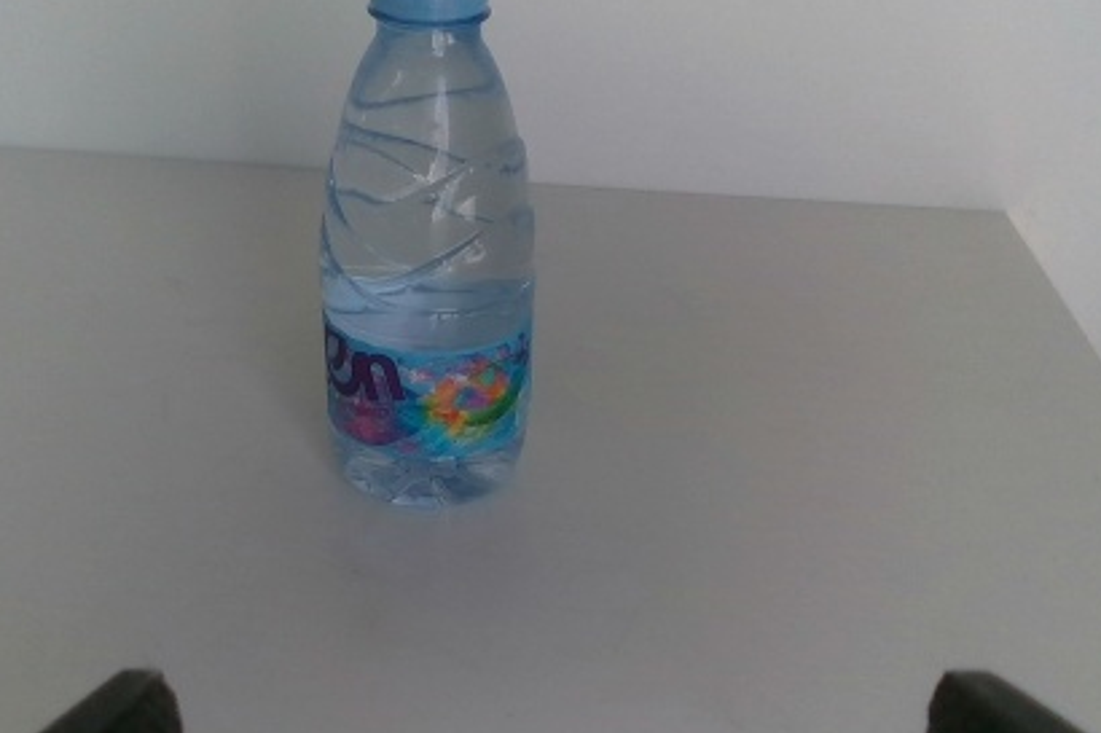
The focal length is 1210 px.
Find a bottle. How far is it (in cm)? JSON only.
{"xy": [425, 221], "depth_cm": 33.7}
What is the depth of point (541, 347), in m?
0.490
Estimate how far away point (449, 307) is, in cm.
34.9
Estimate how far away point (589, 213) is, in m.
0.614
